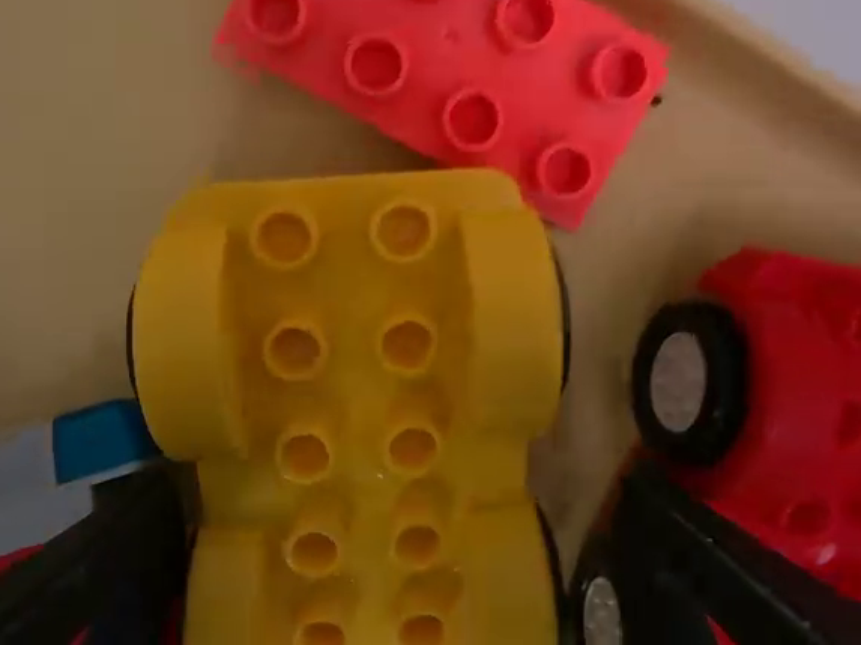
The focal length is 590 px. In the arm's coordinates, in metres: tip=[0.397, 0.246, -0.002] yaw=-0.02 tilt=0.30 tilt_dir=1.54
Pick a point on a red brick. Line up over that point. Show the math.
Red brick: at (447, 53)
Going straight down, the gripper lands at: (396, 502)
Error right in the image ≈ 0.008 m
Error up in the image ≈ 0.070 m
Image right, in the arm's axes = (cos(yaw), sin(yaw)) = (cos(-0.02), sin(-0.02)) = (1.000, -0.020)
Image up, in the arm's axes = (-sin(yaw), cos(yaw)) = (0.020, 1.000)
Move = error right × image right + error up × image up = 0.008 × (1.000, -0.020) + 0.070 × (0.020, 1.000) = (0.009, 0.070) m
Target = tip + move = (0.397, 0.246) + (0.009, 0.070) = (0.406, 0.316) m
Length of the move = √(0.009² + 0.070²) = 0.071 m
Lined up before moving (within 0.02 m)? 0.071 ≥ 0.02, so no
